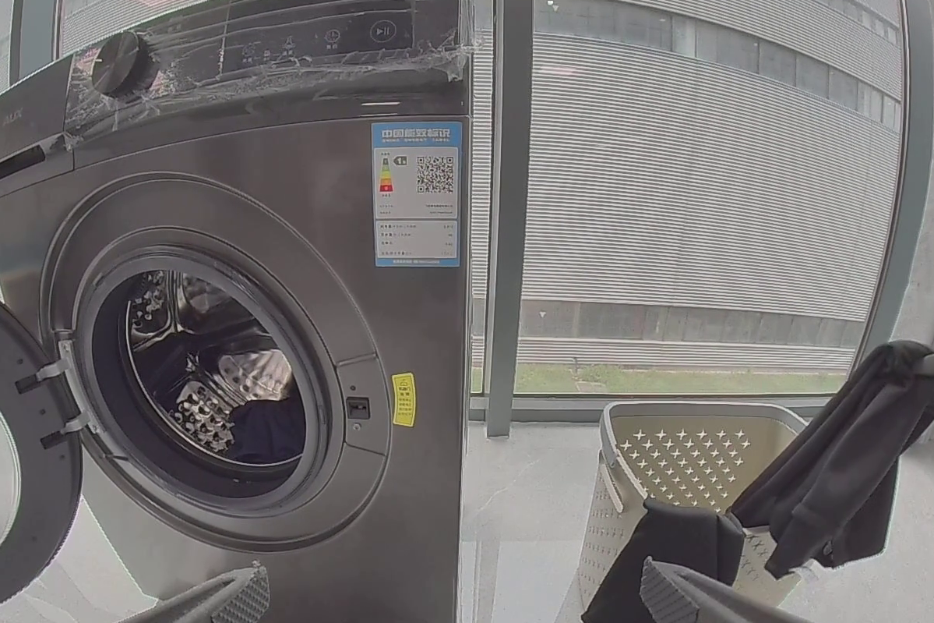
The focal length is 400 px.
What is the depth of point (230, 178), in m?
0.29
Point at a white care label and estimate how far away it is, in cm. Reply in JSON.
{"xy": [418, 158], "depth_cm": 27.6}
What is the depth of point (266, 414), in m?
0.58
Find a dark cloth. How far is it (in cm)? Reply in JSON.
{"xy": [689, 537], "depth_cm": 38.6}
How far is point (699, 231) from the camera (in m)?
1.03
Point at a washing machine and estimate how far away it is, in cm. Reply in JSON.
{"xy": [226, 200], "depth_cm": 29.8}
